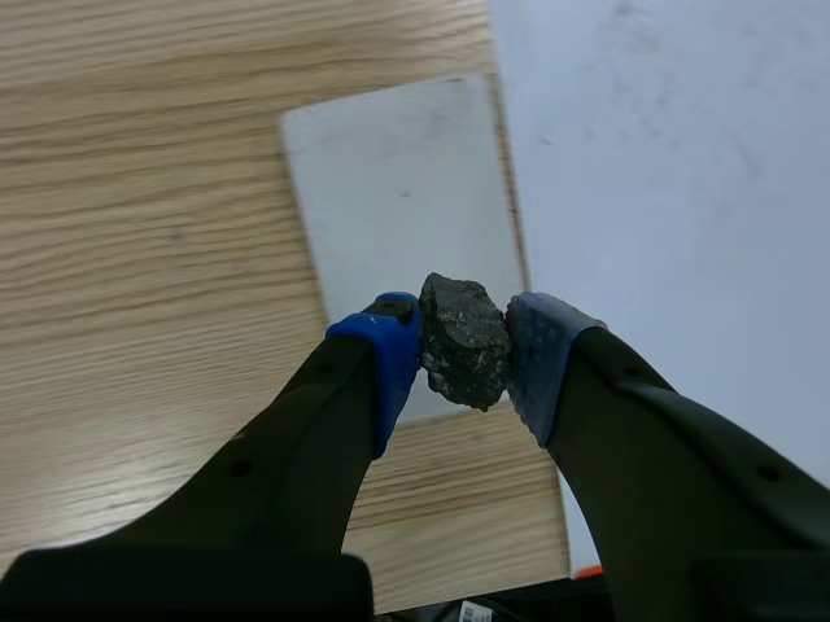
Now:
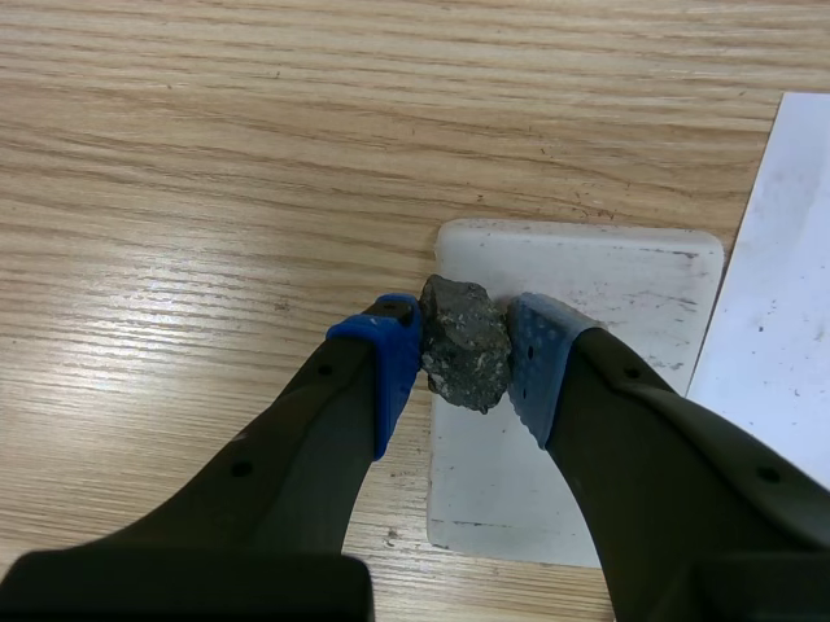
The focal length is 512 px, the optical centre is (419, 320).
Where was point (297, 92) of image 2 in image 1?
[154, 59]
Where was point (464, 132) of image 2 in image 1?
[283, 57]
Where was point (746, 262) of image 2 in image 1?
[515, 98]
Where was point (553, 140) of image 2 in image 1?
[346, 47]
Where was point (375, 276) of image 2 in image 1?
[246, 189]
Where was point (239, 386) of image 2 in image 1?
[152, 331]
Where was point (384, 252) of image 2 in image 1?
[248, 165]
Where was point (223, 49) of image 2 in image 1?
[92, 41]
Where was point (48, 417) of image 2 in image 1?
out of view
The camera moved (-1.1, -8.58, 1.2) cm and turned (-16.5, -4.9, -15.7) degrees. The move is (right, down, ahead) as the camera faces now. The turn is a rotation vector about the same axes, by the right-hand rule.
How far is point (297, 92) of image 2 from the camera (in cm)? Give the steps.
Same point in image 1: (154, 59)
Lens distortion: small
Without the rotation = (154, 59) rotated by (16.5, 4.9, 15.7) degrees = (268, -225)
Disparity in y = -225 - 92 = -317 px
Pixels from centre = -225 - 320 = -545 px
Depth = (focal length * move down - pixels from centre * move ahead) / disparity = (512 * (-8.58) - (-545) * 1.2) / (-317) = (-4392.96 - (-654)) / (-317) = -3738.96 / (-317) = 11.8 cm
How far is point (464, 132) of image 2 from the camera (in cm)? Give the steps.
Same point in image 1: (283, 57)
Lens distortion: small
Without the rotation = (283, 57) rotated by (16.5, 4.9, 15.7) degrees = (418, -191)
Disparity in y = -191 - 132 = -323 px
Pixels from centre = -191 - 320 = -511 px
Depth = (focal length * move down - pixels from centre * move ahead) / disparity = (512 * (-8.58) - (-511) * 1.2) / (-323) = (-4392.96 - (-613.2)) / (-323) = -3779.76 / (-323) = 11.7 cm
